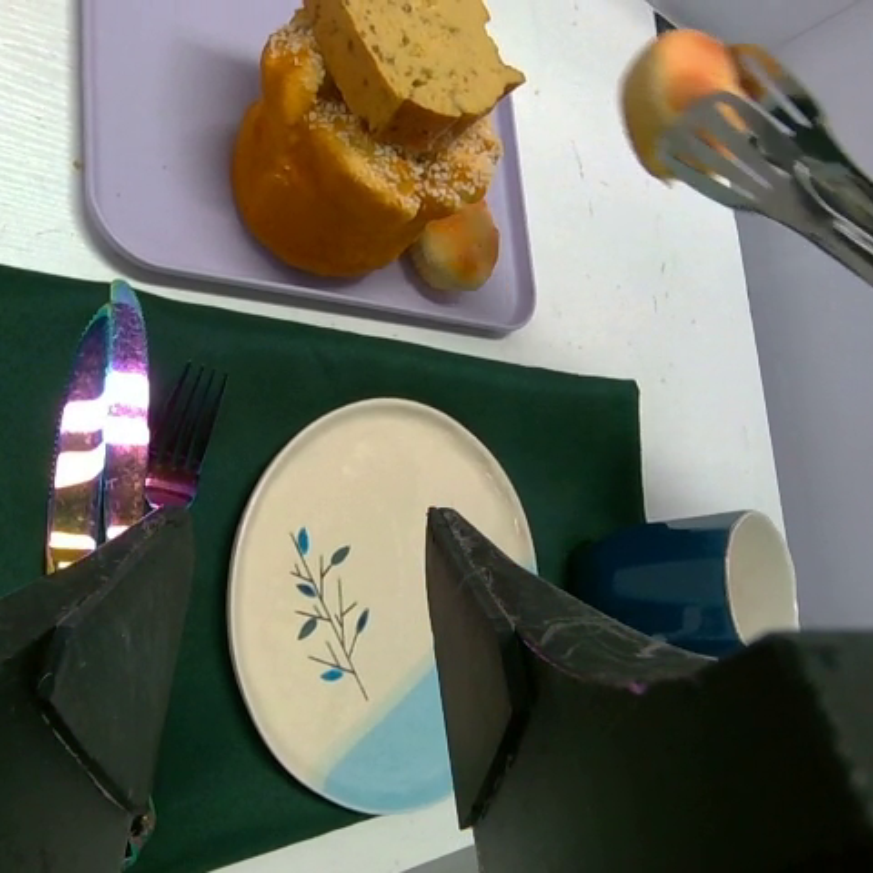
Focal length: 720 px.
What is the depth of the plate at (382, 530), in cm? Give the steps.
True size ≈ 20.3 cm
Edge pixels: (299, 780), (438, 411)
Size in the image = √((438 − 299)² + (780 − 411)²) = 394 px
Depth = focal length × true size / size in the image = 720 × 20.3 / 394 = 37.1 cm
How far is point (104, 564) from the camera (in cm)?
10.6
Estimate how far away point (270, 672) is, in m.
0.324
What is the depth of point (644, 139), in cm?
32.7
